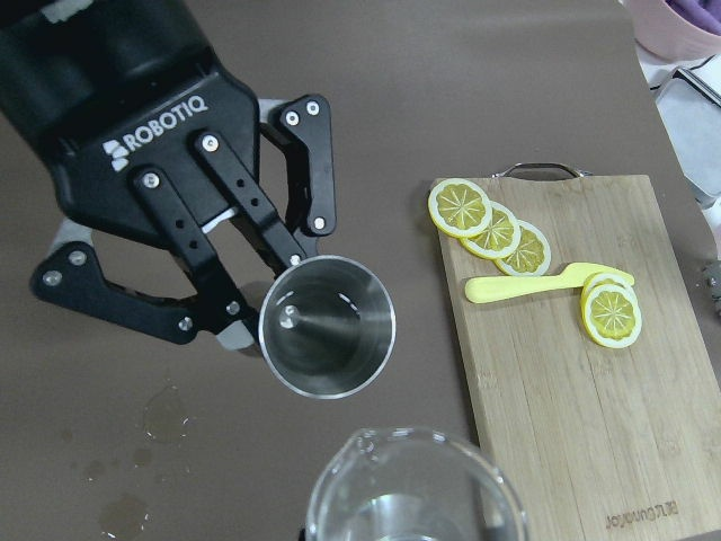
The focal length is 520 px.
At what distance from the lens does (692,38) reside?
2.285ft

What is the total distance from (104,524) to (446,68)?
50.0 centimetres

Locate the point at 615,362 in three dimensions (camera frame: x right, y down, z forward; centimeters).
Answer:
(22.2, 8.2, 45.5)

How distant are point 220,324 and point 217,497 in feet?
0.71

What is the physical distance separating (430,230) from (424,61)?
191 mm

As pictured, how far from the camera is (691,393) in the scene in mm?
462

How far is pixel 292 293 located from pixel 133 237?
6.1 cm

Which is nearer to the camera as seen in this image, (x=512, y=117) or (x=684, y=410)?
(x=684, y=410)

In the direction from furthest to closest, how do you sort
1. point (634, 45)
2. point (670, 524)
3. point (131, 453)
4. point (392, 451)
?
point (634, 45)
point (670, 524)
point (131, 453)
point (392, 451)

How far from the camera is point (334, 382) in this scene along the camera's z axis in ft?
0.59

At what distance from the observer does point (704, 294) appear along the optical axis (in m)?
0.51

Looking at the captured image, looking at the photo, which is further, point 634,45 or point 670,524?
point 634,45

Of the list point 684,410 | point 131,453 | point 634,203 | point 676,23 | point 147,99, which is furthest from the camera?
point 676,23

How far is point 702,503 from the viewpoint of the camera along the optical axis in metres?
0.43

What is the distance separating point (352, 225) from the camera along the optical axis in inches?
18.05

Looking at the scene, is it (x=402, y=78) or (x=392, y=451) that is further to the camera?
(x=402, y=78)

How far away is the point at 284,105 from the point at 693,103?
72.1 cm

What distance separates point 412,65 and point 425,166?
0.12 meters

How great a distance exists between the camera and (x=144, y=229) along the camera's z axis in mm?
190

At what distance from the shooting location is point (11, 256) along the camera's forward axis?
386 millimetres

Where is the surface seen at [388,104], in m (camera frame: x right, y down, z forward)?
(0.026, -0.161, 0.511)

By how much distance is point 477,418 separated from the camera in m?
0.42

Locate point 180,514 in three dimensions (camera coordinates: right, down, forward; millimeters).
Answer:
(-124, 169, 357)
